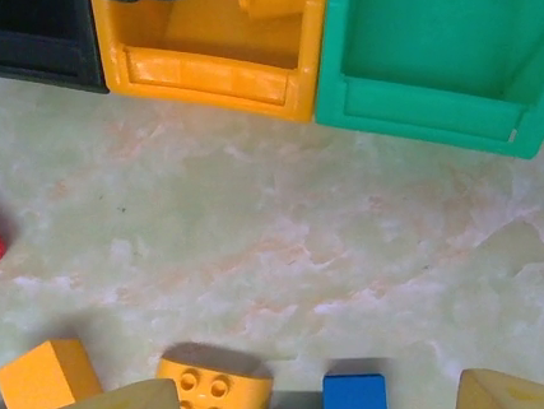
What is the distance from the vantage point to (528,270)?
26.6 centimetres

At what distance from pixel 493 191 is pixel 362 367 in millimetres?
125

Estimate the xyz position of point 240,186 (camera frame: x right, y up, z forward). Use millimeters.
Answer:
(-19, 11, 300)

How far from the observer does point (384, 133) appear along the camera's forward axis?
0.876ft

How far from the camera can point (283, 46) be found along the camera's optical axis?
0.315m

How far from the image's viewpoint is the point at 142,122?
31.8 centimetres

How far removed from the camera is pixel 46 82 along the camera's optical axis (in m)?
0.302

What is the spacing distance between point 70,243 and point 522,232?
0.264 m

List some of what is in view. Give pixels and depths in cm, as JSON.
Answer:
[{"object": "orange-yellow lego", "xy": [213, 398], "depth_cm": 25.0}]

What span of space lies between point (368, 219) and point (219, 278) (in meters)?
0.092

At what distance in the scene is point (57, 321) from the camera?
292 mm

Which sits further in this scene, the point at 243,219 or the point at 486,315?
the point at 243,219

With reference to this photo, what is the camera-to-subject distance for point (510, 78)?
288 millimetres

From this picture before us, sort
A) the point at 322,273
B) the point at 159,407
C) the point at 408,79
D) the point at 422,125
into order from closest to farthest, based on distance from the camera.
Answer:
1. the point at 159,407
2. the point at 422,125
3. the point at 322,273
4. the point at 408,79

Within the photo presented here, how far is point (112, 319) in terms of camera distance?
28.9 centimetres

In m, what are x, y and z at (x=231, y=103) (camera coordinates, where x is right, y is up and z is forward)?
(-0.022, 0.056, 0.278)

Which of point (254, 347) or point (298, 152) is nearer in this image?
point (254, 347)

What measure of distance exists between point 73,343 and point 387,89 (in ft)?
0.714
